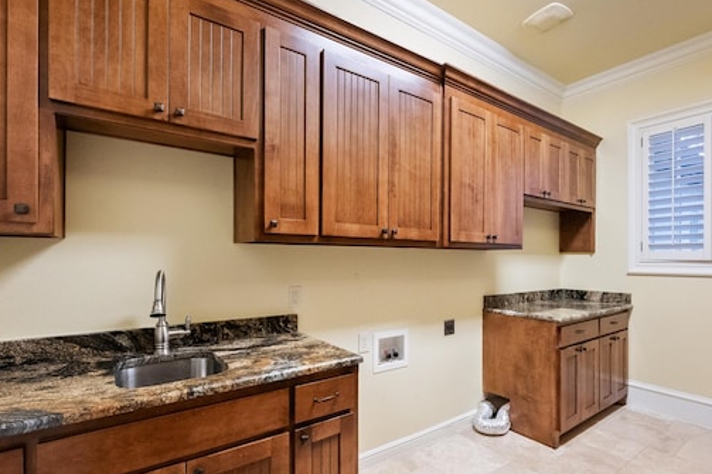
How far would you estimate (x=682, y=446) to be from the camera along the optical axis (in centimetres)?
238

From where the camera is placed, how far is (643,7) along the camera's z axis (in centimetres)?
253

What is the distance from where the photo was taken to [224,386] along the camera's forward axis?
1.26m

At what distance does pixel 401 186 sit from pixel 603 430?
8.04 feet

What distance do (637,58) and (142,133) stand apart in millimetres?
3754

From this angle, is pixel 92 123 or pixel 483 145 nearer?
pixel 92 123

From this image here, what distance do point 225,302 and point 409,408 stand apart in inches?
57.1

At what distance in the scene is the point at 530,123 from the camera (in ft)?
9.49

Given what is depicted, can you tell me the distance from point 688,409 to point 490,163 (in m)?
2.56

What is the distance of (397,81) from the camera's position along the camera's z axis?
2164 millimetres

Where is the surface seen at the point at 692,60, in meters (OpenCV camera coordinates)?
(2.68, -1.39, 2.90)

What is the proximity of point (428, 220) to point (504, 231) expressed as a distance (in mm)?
735

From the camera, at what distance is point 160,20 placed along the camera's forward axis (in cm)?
155

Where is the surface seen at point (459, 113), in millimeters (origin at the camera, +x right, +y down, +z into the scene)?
(669, -774, 2435)

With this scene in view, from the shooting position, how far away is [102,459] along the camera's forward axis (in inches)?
43.4

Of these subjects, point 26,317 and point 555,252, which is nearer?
point 26,317

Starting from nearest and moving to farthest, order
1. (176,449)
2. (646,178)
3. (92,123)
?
1. (176,449)
2. (92,123)
3. (646,178)

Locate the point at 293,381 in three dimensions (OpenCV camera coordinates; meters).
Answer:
(-0.23, 0.55, 1.43)

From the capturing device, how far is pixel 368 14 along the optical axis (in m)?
2.49

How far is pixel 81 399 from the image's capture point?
3.70 feet

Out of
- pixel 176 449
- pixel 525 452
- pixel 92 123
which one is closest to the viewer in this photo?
pixel 176 449

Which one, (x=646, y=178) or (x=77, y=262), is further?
(x=646, y=178)

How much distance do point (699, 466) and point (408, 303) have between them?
6.89 feet
